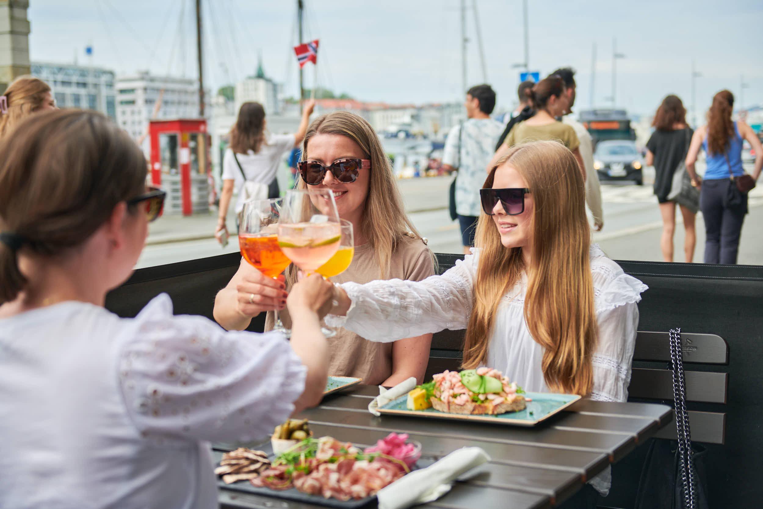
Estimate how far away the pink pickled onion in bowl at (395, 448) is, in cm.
172.0
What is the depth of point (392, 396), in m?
2.188
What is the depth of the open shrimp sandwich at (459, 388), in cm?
209.4
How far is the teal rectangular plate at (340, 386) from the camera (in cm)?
245.9
